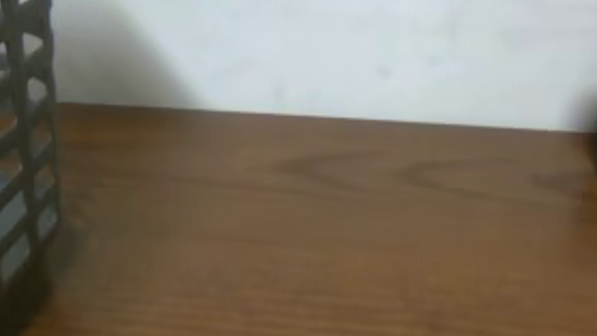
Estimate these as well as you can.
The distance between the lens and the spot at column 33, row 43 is 36 centimetres.
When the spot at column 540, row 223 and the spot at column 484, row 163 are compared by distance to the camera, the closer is the spot at column 540, row 223.
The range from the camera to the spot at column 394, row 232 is 46 centimetres.
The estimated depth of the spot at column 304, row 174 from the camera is 53 centimetres.
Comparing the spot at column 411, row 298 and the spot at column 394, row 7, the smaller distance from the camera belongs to the spot at column 411, row 298.
